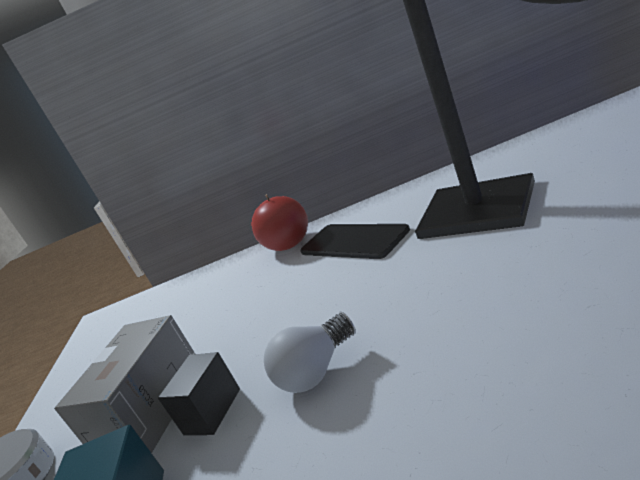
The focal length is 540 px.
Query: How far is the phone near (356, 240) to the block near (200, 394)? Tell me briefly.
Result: approx 0.30 m
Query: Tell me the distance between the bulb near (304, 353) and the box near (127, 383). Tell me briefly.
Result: About 0.17 m.
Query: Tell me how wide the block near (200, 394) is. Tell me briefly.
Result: It measures about 0.06 m.
